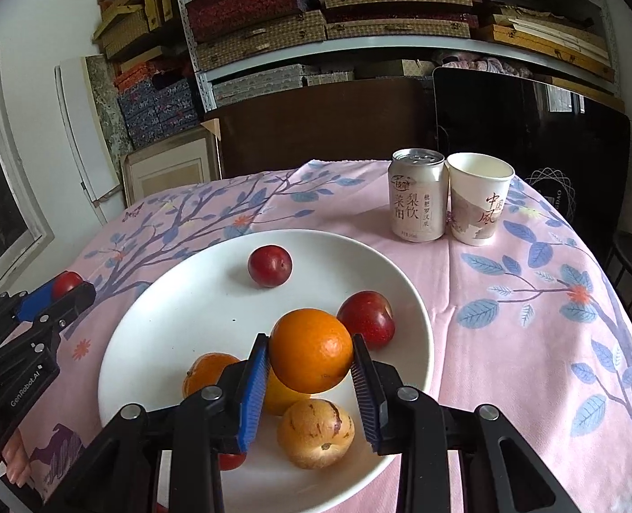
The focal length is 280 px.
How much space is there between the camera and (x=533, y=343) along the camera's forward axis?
0.508 ft

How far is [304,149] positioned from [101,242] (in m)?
0.818

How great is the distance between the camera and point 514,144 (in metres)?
0.742

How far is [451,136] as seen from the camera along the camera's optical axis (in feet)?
2.665

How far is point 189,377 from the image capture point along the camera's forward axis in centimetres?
14.3

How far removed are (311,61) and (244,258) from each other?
1.071 m

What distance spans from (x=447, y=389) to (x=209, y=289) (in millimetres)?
232

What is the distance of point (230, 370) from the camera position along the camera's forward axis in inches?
3.50

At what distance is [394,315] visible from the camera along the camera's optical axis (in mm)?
191

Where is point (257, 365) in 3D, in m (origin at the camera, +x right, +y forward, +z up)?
(-0.021, 0.090, -0.038)

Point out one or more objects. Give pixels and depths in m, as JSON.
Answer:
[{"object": "yellow-brown fruit", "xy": [315, 433], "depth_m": 0.114}, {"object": "pink flowered tablecloth", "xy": [510, 325], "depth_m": 0.176}, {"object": "orange", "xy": [311, 349], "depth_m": 0.099}, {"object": "drink can", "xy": [418, 195], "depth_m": 0.252}, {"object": "plate", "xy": [165, 316], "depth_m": 0.236}, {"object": "paper cup", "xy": [480, 197], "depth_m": 0.225}]

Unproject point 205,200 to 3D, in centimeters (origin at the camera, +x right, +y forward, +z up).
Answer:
(-20.3, 47.7, 10.6)

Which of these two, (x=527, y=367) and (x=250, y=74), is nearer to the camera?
(x=527, y=367)

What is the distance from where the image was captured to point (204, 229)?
40.2 centimetres

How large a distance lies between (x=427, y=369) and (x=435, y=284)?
0.111 meters

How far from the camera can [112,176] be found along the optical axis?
1.184 metres

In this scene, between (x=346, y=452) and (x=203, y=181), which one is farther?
(x=203, y=181)

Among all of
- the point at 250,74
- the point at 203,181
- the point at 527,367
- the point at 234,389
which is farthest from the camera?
the point at 203,181
